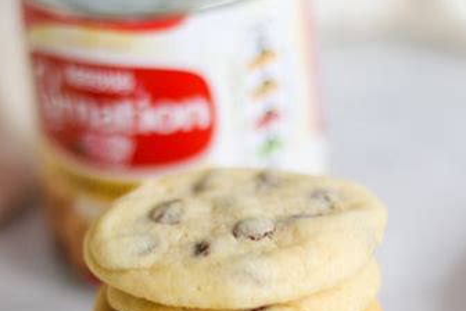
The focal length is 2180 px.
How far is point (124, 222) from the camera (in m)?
0.47
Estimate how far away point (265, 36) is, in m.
0.54
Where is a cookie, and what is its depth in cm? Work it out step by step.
Position in the image: (235, 239)
Edges: (85, 247), (384, 225)
Apparent size = sqrt((384 - 85)^2 + (247 - 225)^2) = 300 px
True size ≈ 6.4 cm
Depth = focal length * true size / apparent size = 2180 * 6.4 / 300 = 46.5 cm
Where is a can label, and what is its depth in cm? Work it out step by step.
Position in the image: (179, 86)
Edges: (38, 97), (312, 78)
Apparent size = sqrt((312 - 38)^2 + (97 - 78)^2) = 275 px
True size ≈ 6.9 cm
Depth = focal length * true size / apparent size = 2180 * 6.9 / 275 = 54.7 cm
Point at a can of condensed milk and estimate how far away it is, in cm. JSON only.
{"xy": [165, 49], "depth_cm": 53.4}
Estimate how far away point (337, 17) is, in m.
0.70
